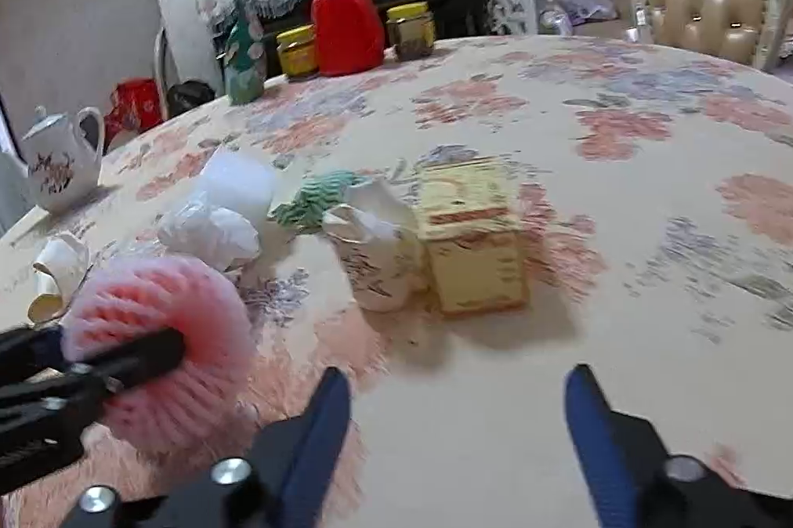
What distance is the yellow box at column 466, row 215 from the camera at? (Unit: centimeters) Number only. 25.1
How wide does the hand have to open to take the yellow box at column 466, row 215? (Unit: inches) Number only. 1.9
